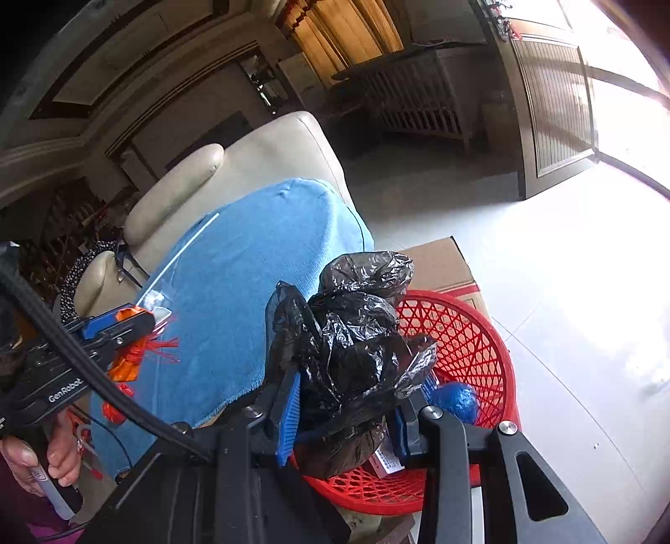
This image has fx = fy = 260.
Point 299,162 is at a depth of 85.8 centimeters.
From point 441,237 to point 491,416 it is 109.6 centimeters.
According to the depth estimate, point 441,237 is 115.5 centimeters from the camera.
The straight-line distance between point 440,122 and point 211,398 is 202.7 centimeters.
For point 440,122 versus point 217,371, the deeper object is point 440,122.
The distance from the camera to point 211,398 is 25.2 centimeters.
